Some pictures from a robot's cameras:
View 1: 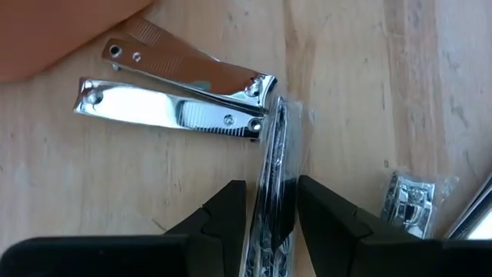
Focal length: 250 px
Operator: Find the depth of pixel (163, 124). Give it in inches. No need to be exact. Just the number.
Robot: 4
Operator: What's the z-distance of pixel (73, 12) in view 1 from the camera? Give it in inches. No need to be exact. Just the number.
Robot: 4
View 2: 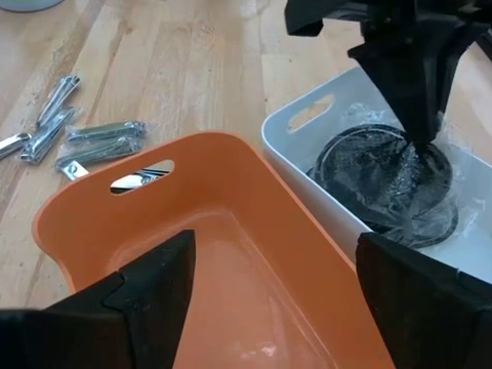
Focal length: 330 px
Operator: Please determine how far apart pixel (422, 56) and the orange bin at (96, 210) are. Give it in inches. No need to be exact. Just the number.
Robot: 9
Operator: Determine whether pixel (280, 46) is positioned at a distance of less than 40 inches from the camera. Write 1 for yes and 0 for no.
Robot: 1
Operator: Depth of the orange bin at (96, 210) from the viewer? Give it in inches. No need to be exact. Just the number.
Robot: 9
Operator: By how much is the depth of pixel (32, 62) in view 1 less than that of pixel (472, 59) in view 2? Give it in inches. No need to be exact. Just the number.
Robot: 13
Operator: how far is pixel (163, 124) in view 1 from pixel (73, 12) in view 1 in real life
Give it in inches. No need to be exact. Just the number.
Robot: 2
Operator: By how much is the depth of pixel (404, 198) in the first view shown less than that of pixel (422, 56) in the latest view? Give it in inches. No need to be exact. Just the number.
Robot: 4
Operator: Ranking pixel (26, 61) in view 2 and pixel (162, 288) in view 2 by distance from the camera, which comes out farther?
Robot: pixel (26, 61) in view 2
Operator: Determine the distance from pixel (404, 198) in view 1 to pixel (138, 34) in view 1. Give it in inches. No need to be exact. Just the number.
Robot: 5
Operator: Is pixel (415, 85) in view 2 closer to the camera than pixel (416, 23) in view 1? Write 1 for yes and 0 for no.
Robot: 0
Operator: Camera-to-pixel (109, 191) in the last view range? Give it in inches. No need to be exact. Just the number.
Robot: 9
